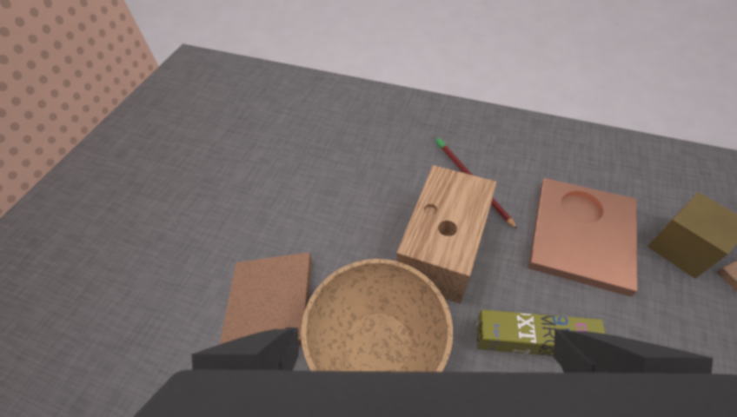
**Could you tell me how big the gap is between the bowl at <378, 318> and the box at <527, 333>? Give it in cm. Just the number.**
3

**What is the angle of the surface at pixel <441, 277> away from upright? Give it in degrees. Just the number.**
0

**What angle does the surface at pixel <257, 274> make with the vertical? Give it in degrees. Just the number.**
78

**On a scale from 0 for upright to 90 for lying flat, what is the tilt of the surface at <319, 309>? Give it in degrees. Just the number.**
21

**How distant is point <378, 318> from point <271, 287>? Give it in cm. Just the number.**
10

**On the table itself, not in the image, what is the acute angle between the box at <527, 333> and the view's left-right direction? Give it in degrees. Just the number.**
6

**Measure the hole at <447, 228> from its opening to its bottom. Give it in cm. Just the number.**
2

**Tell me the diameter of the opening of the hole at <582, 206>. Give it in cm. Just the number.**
4

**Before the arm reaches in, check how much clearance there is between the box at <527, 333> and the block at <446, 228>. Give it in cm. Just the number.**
2

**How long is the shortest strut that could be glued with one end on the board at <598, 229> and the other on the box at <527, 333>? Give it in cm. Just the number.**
4

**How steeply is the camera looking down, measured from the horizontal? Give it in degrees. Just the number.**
54

